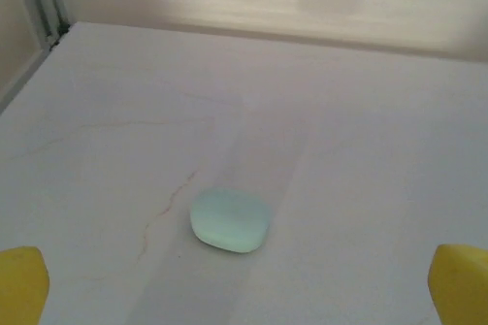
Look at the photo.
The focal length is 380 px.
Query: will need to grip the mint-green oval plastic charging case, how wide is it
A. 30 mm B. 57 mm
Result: B.
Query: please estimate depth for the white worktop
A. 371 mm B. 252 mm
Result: A.
